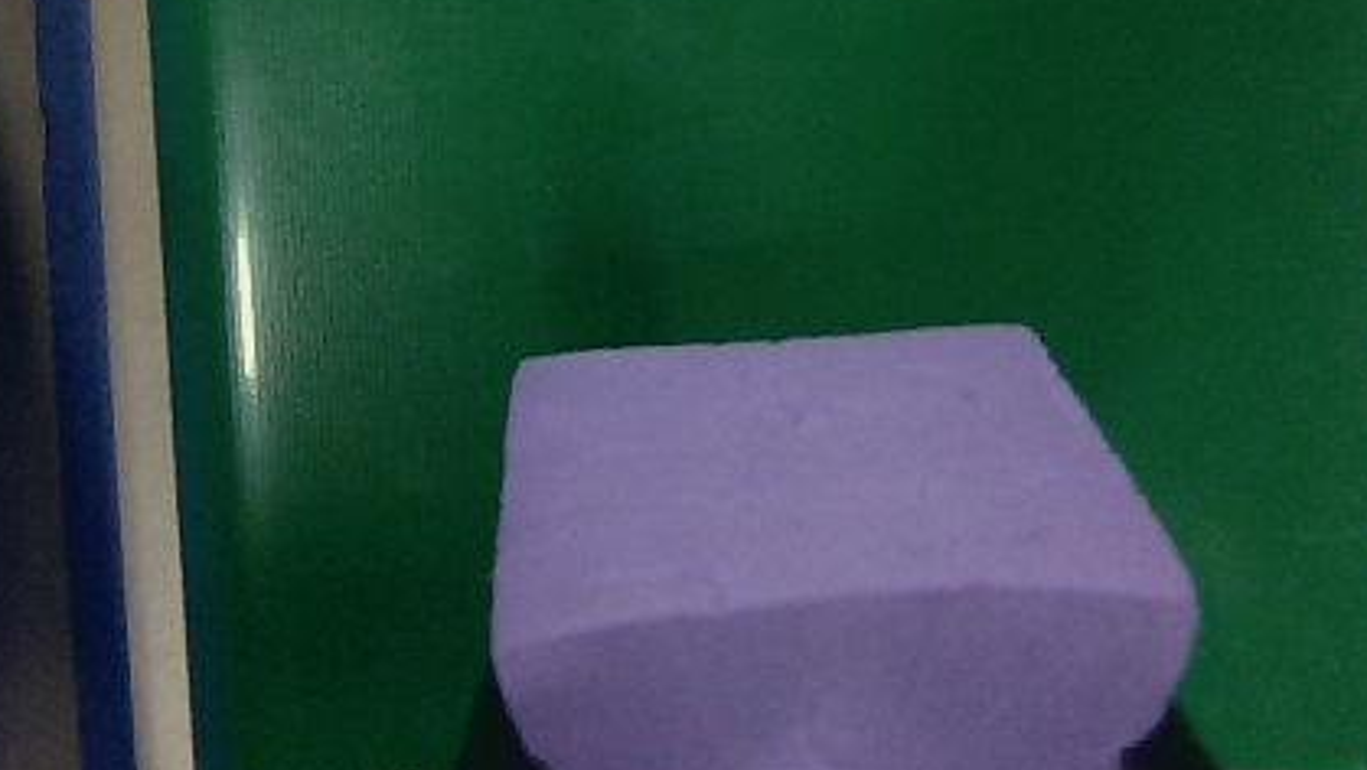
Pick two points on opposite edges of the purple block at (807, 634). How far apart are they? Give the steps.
True span ≈ 6.0 cm
Edge pixels: (494, 634), (1192, 634)
Apparent span = 1192 - 494 = 698 px
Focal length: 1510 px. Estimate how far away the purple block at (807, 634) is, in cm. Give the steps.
Depth = focal length × true span / apparent span = 1510 × 6.0 / 698 = 13.0 cm
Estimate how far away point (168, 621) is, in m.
0.277
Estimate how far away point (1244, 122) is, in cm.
21.5
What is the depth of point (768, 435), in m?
0.151
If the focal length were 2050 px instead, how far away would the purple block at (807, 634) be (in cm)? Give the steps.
Depth = focal length × true span / apparent span = 2050 × 6.0 / 698 = 17.6 cm
